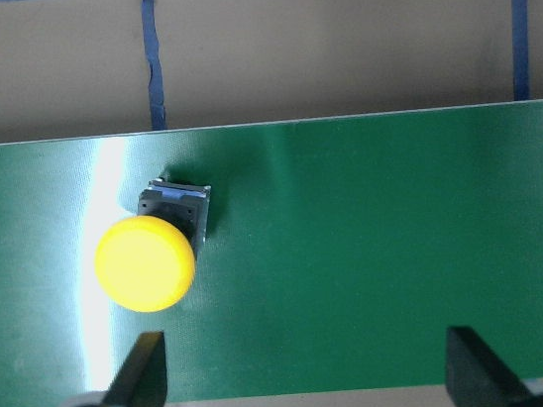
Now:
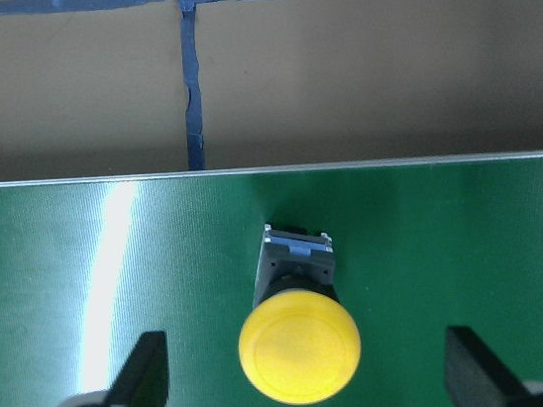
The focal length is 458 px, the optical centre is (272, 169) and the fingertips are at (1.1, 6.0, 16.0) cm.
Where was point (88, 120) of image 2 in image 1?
[61, 95]
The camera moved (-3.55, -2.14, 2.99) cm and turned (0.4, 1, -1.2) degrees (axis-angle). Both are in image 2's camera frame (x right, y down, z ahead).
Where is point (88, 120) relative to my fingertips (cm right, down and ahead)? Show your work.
Match in image 1: (61, 95)
Lens distortion: small
Corrected for the turn = (61, 95) rotated by (-0.4, -1, 1.2) degrees = (53, 93)
Shift in x = 53 - 88 = -35 px
Pixels from centre = 53 - 272 = -219 px
Depth = (focal length * move right - pixels from centre * move ahead) / shift = (458 * (-3.55) - (-219) * 2.99) / (-35) = (-1625.9 - (-654.81)) / (-35) = -971.09 / (-35) = 27.7 cm
Right of the camera = (x - centre x) * depth / focal length = (88 - 272) * 27.7 / 458 = -11.1 cm
Down from the camera = (y - centre y) * depth / focal length = (120 - 169) * 27.7 / 458 = -3.0 cm
From the fingertips = (right, down, depth) - fingertips = (-11.1, -3.0, 27.7) - (1.1, 6.0, 16.0) = (-12.2, -9.0, 11.7) cm
Between the fingers? no
